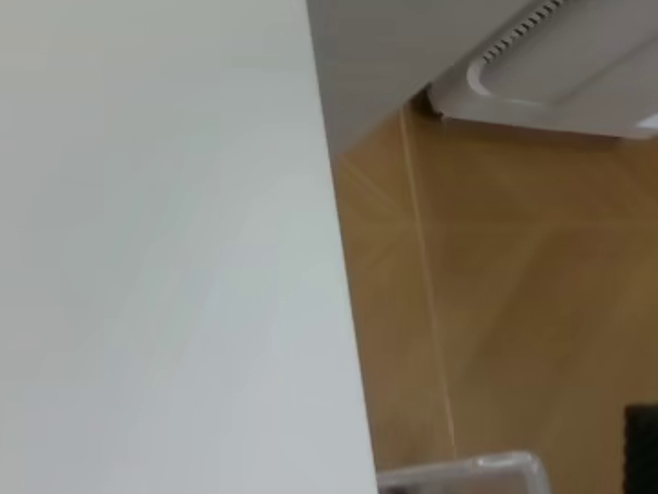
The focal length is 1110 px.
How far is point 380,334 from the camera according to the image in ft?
4.673

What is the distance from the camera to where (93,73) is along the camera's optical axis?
17.44 inches

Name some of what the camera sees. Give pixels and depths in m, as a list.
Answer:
- floor (629, 261): 1.623 m

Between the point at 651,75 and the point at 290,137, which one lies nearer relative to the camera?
the point at 290,137

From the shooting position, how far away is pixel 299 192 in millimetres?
458

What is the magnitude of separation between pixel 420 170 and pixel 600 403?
1.338ft

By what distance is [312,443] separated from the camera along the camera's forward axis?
431 mm

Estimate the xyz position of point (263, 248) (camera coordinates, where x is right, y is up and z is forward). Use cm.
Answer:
(-2.6, -0.1, 44.6)

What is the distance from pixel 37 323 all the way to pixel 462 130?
3.953 feet

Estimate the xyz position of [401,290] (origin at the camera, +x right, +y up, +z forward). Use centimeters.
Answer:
(9.6, -5.8, 145.4)

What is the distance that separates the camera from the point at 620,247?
1623mm

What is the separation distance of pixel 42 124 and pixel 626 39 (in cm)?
98.4

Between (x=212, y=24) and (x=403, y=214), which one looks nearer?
(x=212, y=24)

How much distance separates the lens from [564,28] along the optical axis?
125.7 cm

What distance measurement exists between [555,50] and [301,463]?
97.4 centimetres

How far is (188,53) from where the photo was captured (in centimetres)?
45.8

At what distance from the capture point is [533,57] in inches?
52.10
